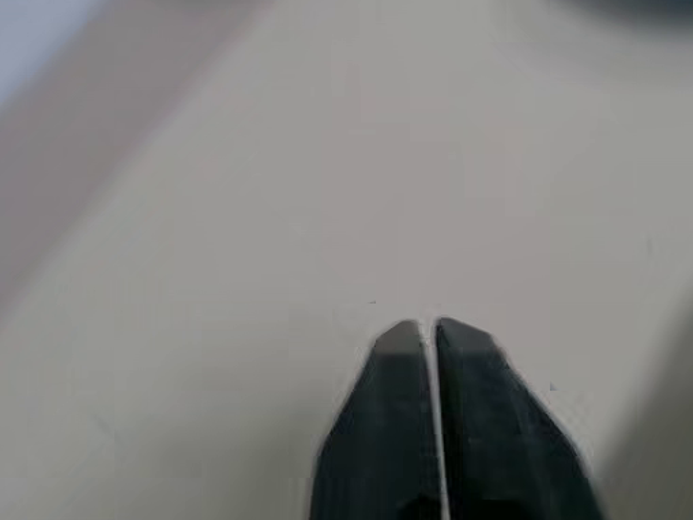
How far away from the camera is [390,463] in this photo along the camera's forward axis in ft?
0.201

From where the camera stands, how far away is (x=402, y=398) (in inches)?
2.76

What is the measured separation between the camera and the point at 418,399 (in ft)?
0.228

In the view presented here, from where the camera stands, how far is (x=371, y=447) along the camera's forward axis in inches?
2.50

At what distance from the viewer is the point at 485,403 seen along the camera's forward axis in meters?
0.069

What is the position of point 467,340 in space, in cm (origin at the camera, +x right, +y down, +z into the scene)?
(1.9, 1.3, 8.1)

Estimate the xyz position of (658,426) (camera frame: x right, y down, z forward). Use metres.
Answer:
(0.088, 0.047, 0.143)

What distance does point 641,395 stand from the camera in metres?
0.149

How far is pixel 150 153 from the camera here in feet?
1.049

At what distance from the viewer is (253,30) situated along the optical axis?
0.336 metres

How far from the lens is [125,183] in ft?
1.037
